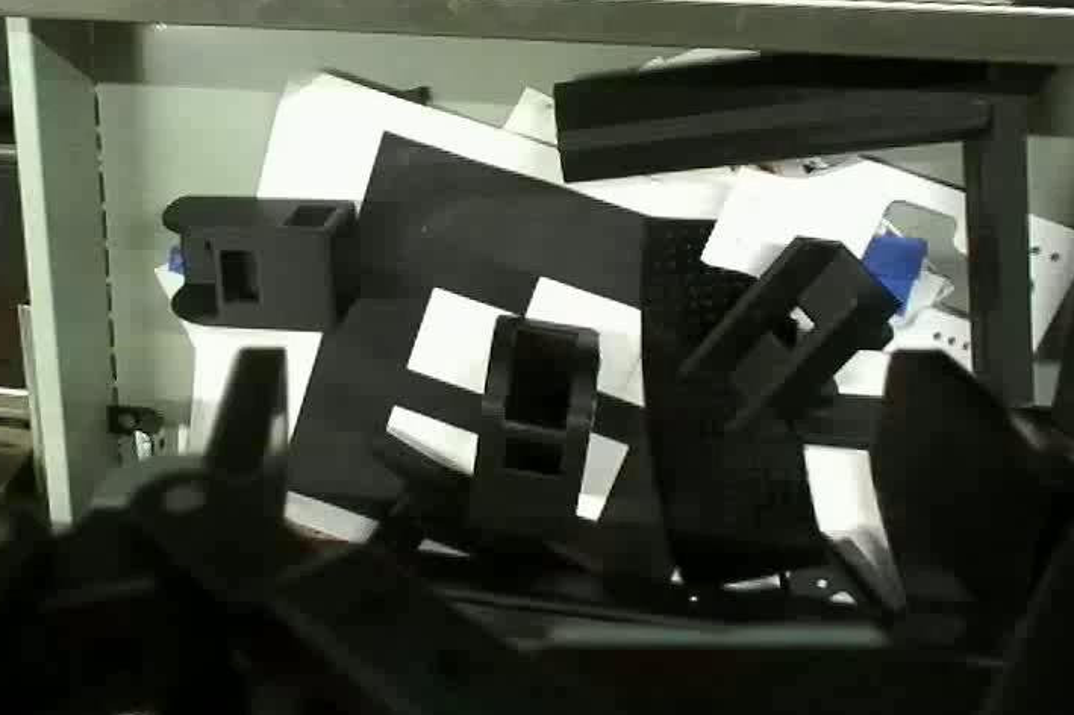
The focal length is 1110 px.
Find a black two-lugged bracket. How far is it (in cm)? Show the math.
Location: (268, 246)
Endpoints: (258, 326), (263, 199)
Size in the image = sqrt((263 - 258)^2 + (326 - 199)^2) = 127 px
True size ≈ 5.3 cm
Distance = focal length * true size / size in the image = 1110 * 5.3 / 127 = 46.3 cm
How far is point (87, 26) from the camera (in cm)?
48.1
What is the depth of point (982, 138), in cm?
39.6
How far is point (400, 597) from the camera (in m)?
0.092
